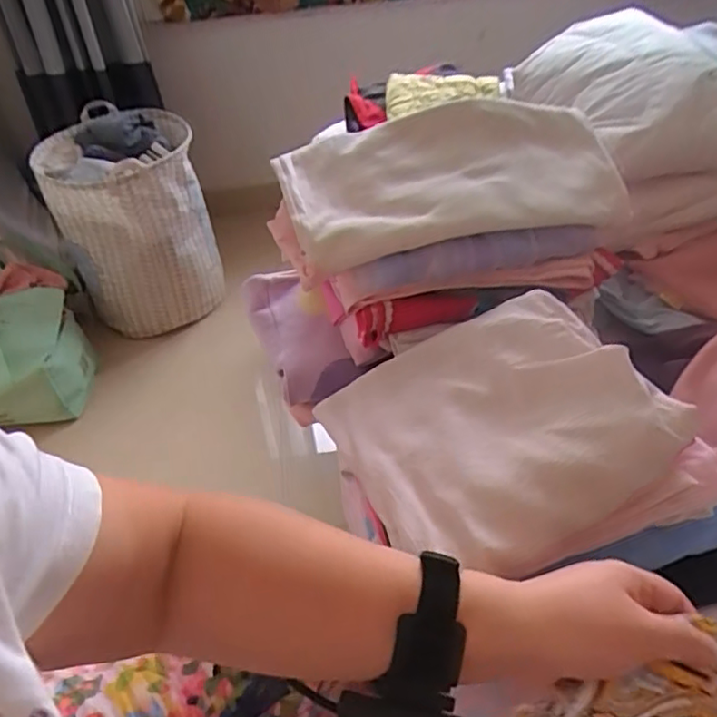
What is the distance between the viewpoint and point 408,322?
25.38 inches

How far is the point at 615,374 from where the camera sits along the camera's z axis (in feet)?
1.53

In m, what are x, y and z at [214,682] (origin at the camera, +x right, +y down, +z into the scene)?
(-0.111, 0.249, 0.473)

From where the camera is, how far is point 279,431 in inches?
66.33

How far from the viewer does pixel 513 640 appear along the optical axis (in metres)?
0.32

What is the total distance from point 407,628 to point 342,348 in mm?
413

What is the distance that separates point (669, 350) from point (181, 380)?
1340mm

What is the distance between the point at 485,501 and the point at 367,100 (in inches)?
37.27

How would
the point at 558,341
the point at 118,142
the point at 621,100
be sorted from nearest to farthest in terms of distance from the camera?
the point at 558,341
the point at 621,100
the point at 118,142

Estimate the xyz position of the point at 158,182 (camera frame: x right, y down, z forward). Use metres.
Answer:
(-0.459, -0.403, 1.414)

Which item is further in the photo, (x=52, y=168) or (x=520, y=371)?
(x=52, y=168)

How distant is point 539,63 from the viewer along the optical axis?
0.94 m

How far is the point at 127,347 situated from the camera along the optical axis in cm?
177.9

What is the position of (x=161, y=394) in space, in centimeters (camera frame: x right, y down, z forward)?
(-56.8, 10.3, 177.3)

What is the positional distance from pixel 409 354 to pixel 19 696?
442 millimetres

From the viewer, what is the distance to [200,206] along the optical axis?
1631 mm

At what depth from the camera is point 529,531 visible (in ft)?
1.42

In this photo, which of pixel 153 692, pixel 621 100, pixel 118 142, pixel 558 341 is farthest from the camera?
pixel 118 142

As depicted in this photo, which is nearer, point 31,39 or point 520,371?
point 520,371

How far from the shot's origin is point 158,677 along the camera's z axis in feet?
1.51

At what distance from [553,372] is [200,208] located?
134.0 centimetres

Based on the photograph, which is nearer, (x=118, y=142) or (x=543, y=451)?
(x=543, y=451)

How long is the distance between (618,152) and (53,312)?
123.5 centimetres
